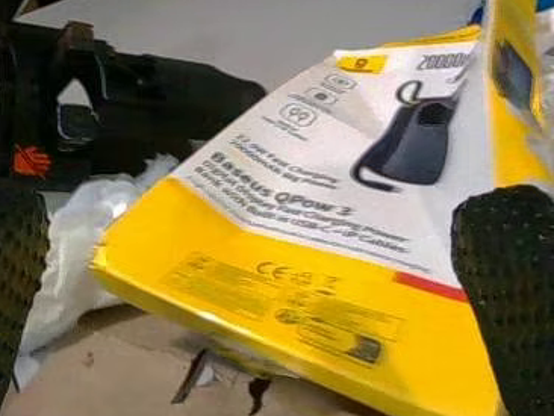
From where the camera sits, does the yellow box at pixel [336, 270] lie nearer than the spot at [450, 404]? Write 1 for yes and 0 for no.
0
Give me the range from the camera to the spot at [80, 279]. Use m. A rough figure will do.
Around 0.20 m.
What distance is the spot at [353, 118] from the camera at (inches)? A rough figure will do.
Estimated at 9 in.
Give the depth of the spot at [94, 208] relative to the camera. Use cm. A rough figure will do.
20 cm from the camera.
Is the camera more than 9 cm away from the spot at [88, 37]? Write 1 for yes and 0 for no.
1
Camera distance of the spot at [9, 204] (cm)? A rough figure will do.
About 8 cm from the camera.
